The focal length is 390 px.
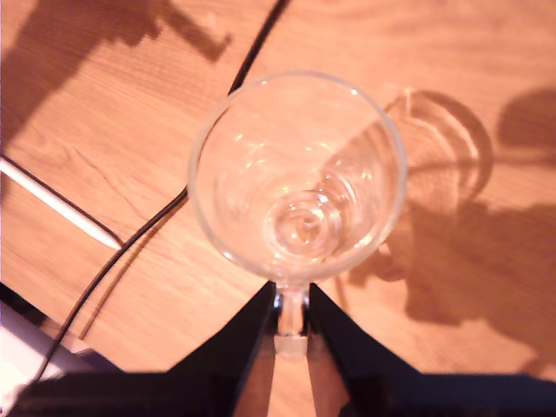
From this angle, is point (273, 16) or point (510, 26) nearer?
point (510, 26)

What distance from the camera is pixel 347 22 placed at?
0.23 metres

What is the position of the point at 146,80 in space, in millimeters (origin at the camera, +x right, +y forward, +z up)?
(-90, 262, 85)

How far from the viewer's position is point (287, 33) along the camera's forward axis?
235 mm

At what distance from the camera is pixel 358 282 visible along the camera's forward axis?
229mm

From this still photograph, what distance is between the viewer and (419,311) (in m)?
0.22

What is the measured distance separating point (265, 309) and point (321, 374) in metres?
0.02

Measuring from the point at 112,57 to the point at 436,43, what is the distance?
0.674 feet

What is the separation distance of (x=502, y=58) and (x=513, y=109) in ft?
0.09

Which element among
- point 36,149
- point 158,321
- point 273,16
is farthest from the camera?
point 36,149

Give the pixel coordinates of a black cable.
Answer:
(145, 226)

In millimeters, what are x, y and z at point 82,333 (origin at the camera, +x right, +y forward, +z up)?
(-142, 283, -89)

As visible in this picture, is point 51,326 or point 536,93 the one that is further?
point 51,326

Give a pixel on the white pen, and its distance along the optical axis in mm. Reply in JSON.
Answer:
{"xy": [60, 203], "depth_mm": 280}

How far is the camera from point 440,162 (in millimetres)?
215

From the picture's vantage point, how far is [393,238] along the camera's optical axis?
0.732ft

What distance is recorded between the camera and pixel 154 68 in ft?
0.85

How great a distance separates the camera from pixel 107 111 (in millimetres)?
271

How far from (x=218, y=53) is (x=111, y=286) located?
172 mm
